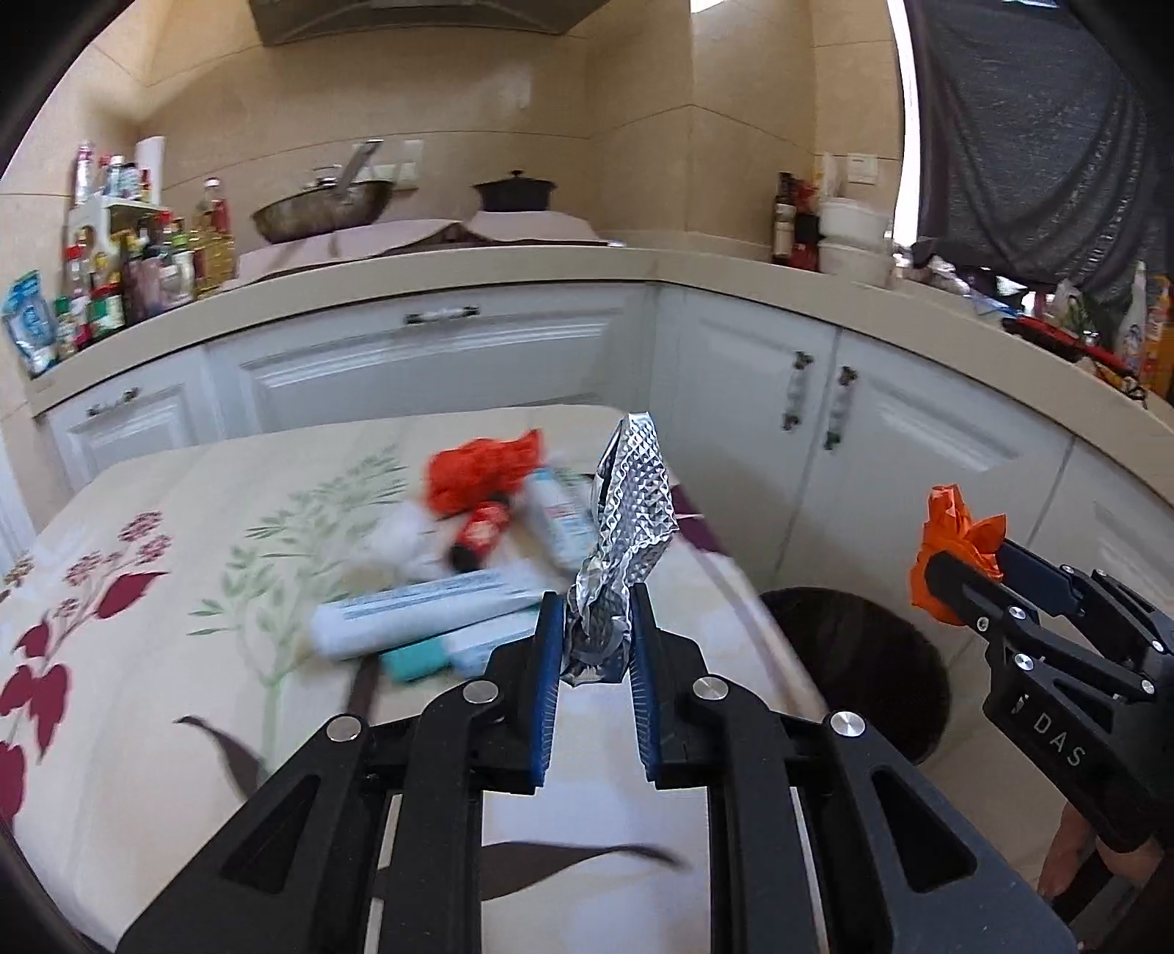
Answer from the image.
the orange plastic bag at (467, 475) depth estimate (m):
0.30
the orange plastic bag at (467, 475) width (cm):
4
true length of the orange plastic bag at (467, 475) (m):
0.09
